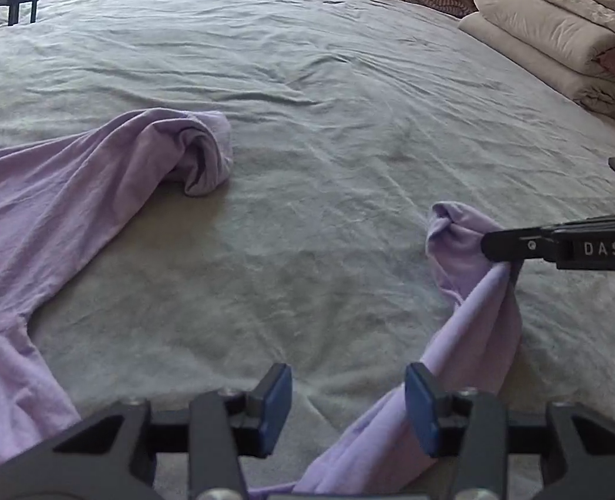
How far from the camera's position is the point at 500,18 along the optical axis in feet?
3.895

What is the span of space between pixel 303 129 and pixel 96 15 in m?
0.482

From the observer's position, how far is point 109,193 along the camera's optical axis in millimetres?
250

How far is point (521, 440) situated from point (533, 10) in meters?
1.416

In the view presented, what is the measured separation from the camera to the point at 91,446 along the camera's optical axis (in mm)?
77

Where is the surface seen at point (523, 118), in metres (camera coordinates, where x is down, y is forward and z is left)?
(-0.233, 0.673, -0.369)

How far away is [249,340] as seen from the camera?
21.3cm

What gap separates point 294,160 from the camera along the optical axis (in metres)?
0.353

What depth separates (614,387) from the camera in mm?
233

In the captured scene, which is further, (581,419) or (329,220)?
(329,220)

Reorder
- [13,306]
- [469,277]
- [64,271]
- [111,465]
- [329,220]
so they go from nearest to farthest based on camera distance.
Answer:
[111,465]
[13,306]
[64,271]
[469,277]
[329,220]

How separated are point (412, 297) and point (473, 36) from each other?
1.382 m

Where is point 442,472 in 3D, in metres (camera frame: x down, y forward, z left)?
(0.096, 0.166, -0.057)

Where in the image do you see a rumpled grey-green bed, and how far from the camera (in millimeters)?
(354, 90), 518 millimeters

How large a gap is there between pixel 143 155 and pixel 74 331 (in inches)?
4.82

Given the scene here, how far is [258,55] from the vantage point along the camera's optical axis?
54.8 centimetres

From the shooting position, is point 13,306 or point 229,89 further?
point 229,89

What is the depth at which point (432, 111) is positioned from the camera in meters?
0.539
